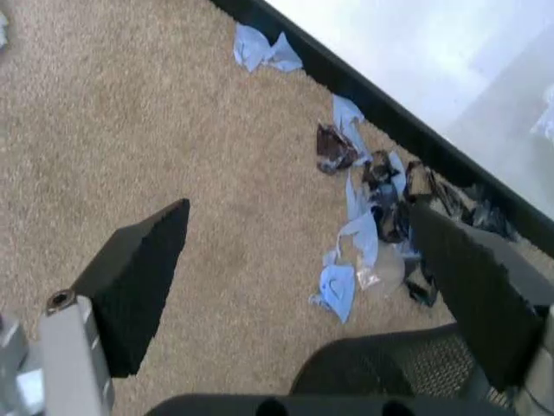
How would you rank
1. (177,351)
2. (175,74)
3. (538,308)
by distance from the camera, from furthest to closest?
(175,74) → (177,351) → (538,308)

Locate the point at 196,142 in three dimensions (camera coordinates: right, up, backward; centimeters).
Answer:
(-10.8, 6.8, -38.1)

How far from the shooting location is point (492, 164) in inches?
16.47

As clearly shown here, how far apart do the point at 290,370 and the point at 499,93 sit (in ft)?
1.19

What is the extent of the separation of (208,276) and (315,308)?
14.6 centimetres

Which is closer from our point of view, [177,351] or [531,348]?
[531,348]

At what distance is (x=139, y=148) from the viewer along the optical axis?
0.36 m

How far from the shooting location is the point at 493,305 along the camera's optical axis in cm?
8.2

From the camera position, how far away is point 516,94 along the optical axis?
1.095 feet

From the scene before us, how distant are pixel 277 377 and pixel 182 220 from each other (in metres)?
0.28

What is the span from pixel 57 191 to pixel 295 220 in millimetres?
292

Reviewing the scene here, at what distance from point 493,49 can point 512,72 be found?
0.110 feet

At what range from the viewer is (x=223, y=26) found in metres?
0.43

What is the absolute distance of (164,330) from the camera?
32.3 cm

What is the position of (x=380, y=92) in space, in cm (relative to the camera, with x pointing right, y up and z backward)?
(15.4, 12.9, -41.3)

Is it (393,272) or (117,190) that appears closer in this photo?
(117,190)

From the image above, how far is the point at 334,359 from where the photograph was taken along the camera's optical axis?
1.142 feet

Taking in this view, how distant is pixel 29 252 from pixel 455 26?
50.2cm

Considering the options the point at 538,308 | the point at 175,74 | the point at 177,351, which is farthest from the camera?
the point at 175,74

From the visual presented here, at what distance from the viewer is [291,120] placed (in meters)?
0.42

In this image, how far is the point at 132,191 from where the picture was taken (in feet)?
1.13

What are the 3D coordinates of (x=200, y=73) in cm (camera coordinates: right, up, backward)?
(-10.8, 14.7, -40.2)
